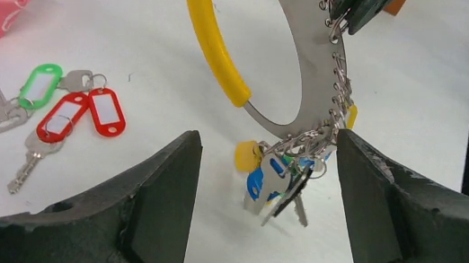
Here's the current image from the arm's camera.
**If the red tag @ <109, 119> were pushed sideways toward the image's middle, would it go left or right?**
right

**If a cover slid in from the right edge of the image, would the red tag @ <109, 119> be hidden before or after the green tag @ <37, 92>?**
before

